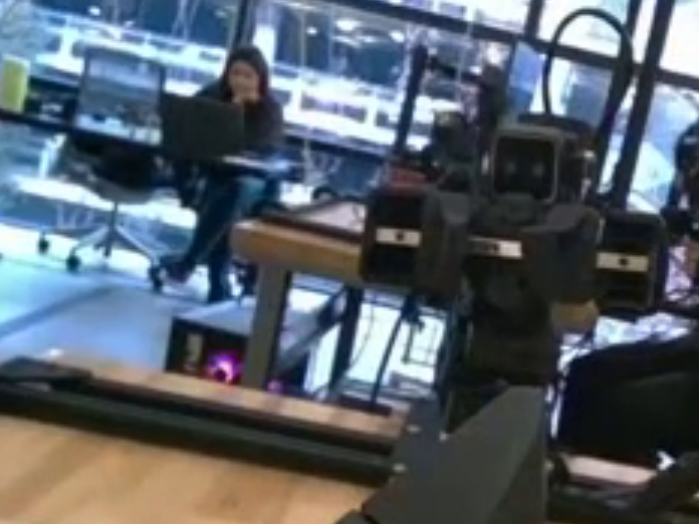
what depth is the spot at pixel (x=263, y=94) at
Answer in a sentence.
The spot at pixel (x=263, y=94) sits 4.38 metres from the camera.
Quick one: depth of the spot at pixel (x=438, y=368)? Answer in a sentence.
The camera is separated from the spot at pixel (x=438, y=368) by 0.78 metres.
Say the depth of the spot at pixel (x=31, y=275). Answer in a sentence.
From the viewpoint of this photo, the spot at pixel (x=31, y=275) is 4.87 metres away.
Estimate the real-world distance between the spot at pixel (x=67, y=109) and the spot at pixel (x=438, y=368). Answer in a sentence.
The estimated distance from the spot at pixel (x=438, y=368) to the spot at pixel (x=67, y=109) is 4.06 metres.
Quick one: depth of the spot at pixel (x=119, y=58)? Answer in a sentence.
In this image, the depth of the spot at pixel (x=119, y=58) is roughly 4.71 metres.
Distance of the spot at pixel (x=131, y=305) from the lens? Answer in a sentence.
From the lens, the spot at pixel (x=131, y=305) is about 4.64 metres away.
